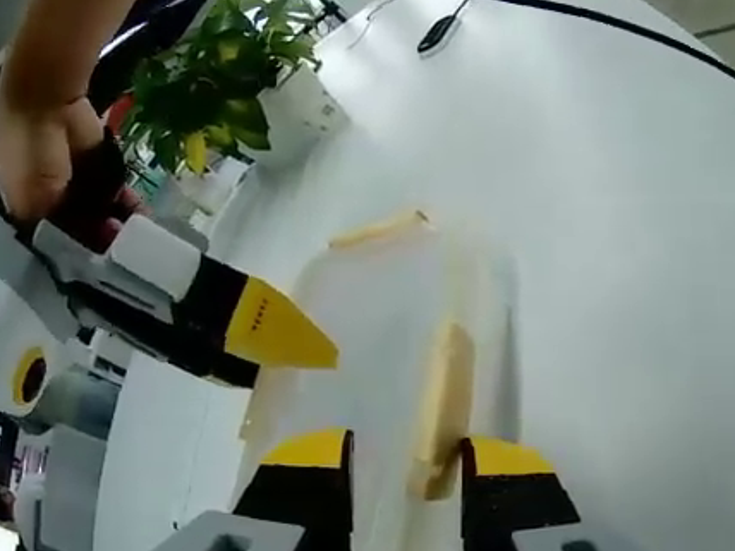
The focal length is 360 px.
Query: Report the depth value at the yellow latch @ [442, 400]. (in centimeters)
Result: 11.3 centimeters.
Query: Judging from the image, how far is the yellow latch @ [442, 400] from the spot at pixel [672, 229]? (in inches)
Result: 6.1 inches.
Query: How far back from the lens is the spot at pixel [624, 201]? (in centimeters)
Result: 17.0 centimeters.
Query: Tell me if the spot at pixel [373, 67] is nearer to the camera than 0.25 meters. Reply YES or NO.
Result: NO.
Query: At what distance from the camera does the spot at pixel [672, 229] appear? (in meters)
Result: 0.141 meters.
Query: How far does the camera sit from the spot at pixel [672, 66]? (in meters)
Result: 0.174 meters.
